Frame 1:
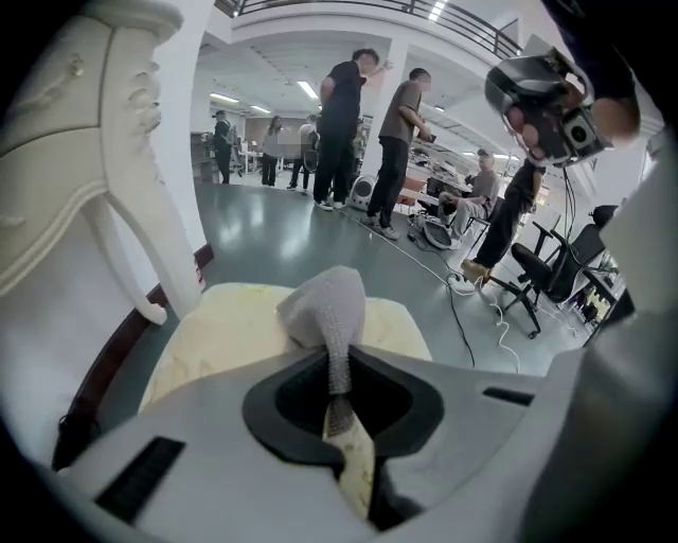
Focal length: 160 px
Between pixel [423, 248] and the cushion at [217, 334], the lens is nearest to the cushion at [217, 334].
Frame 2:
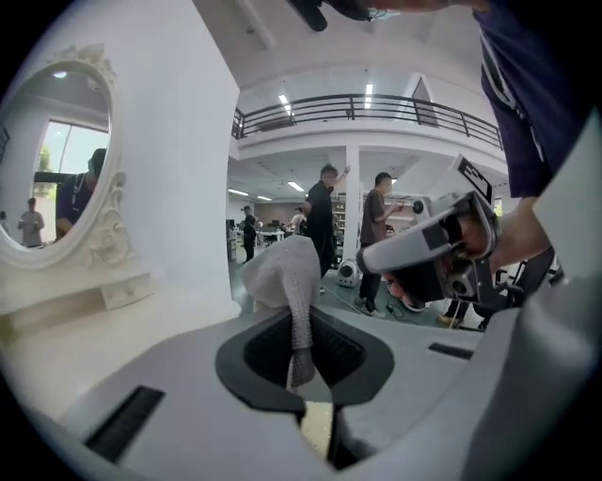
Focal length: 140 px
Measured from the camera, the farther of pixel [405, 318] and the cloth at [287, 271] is pixel [405, 318].
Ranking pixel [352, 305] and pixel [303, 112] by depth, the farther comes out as pixel [303, 112].
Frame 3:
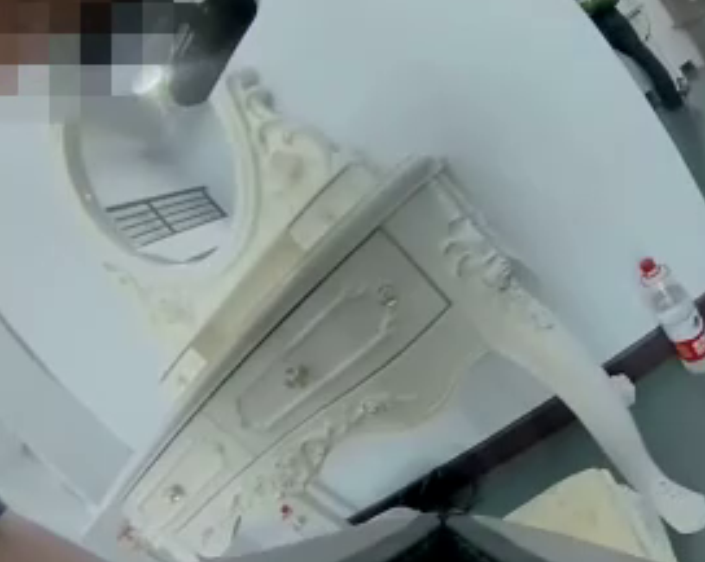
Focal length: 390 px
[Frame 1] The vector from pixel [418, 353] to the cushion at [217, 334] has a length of 0.183 m.
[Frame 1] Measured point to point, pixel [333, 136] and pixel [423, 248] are 1.361 m apart.
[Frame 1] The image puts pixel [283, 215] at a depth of 1.435 m.
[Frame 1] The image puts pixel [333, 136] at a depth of 1.269 m.
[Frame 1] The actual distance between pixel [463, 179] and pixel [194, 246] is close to 3.117 m.
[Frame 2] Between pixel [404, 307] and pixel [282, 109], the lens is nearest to pixel [404, 307].
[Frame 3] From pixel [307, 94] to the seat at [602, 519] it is 0.862 m.
